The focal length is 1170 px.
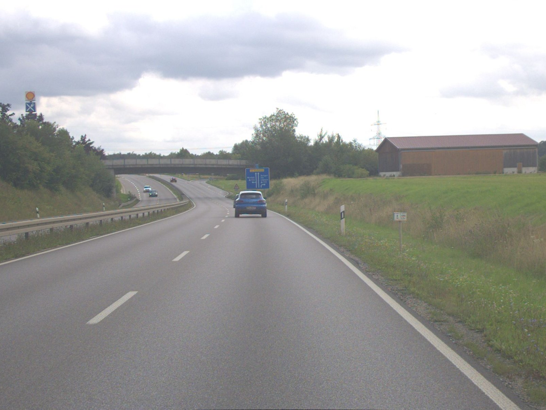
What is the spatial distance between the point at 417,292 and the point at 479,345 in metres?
5.64

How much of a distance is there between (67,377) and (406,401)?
9.16ft

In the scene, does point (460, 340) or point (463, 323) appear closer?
point (460, 340)

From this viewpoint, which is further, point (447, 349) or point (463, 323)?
point (463, 323)

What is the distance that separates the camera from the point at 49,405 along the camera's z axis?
8121mm

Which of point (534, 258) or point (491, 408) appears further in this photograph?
point (534, 258)

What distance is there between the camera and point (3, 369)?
985cm

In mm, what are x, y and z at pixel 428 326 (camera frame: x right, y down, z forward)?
(1718, 1337, 12942)

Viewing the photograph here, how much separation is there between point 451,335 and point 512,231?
17.4 metres

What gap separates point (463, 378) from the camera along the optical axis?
30.7ft

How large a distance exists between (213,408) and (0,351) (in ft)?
11.7

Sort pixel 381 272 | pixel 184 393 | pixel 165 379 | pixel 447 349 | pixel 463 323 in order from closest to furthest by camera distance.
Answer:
pixel 184 393, pixel 165 379, pixel 447 349, pixel 463 323, pixel 381 272

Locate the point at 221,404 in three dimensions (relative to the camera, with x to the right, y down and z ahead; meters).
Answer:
(-0.37, 1.40, 8.27)

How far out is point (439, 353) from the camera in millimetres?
10851

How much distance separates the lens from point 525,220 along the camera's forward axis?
31.4 meters

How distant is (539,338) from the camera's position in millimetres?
11716

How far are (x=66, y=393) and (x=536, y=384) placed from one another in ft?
12.2

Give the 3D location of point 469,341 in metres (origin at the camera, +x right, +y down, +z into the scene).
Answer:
(2.00, 1.38, 11.93)

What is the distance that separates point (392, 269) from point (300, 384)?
43.8 feet

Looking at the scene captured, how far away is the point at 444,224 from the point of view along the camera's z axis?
126 feet

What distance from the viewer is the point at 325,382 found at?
9210 mm

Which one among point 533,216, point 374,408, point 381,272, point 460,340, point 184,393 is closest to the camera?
point 374,408

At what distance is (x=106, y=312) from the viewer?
14.5 metres
